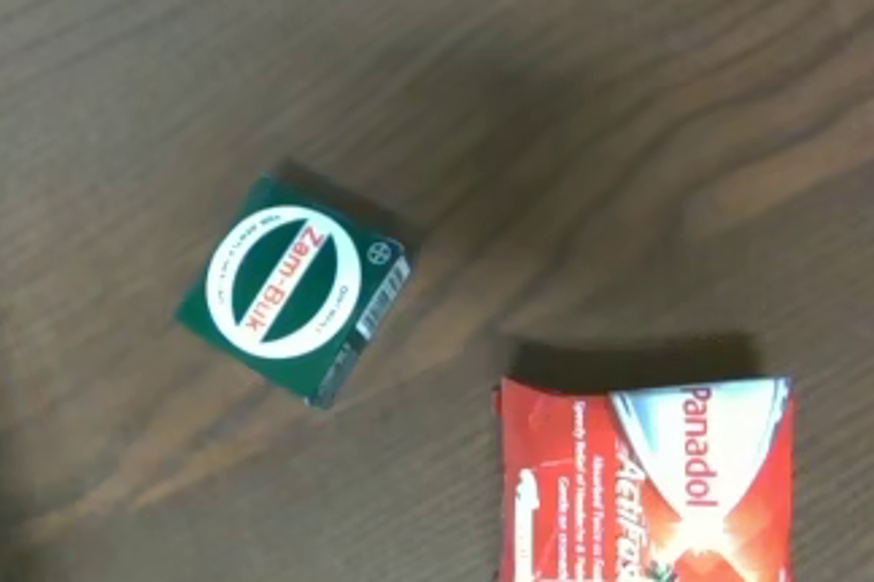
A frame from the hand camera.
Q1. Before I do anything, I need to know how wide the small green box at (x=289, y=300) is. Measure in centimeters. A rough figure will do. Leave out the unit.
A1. 6

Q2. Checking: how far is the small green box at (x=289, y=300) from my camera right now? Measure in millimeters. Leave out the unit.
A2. 304

